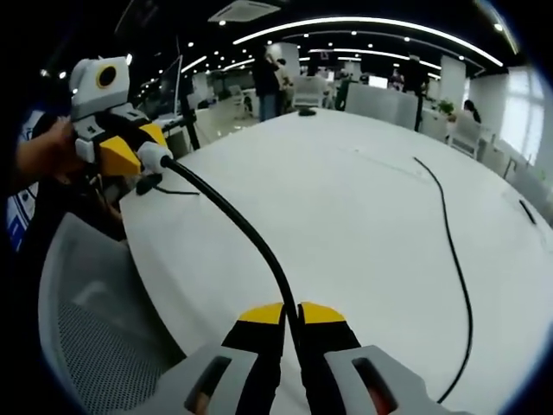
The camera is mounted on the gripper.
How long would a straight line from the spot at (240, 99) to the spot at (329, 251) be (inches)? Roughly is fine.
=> 192 inches
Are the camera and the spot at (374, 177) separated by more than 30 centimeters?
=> yep
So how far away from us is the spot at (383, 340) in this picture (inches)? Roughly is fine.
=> 6 inches
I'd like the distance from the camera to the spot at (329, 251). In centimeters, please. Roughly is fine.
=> 25 centimeters
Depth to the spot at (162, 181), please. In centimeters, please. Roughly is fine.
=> 46 centimeters
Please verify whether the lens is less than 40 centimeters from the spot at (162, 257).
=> yep
